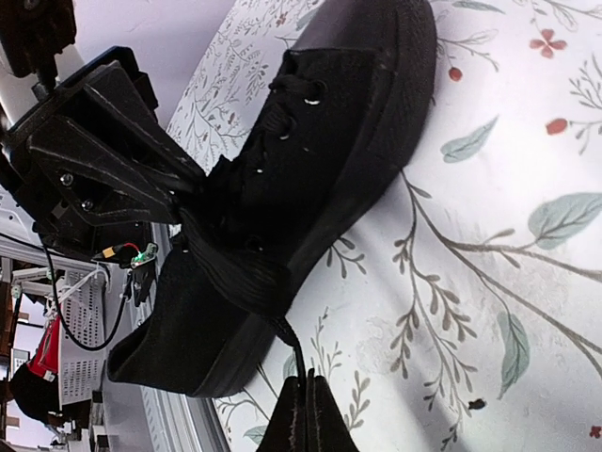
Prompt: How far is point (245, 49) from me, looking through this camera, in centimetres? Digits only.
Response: 30

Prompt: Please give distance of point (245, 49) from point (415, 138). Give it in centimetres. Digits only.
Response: 26

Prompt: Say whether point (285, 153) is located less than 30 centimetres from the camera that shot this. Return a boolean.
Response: true

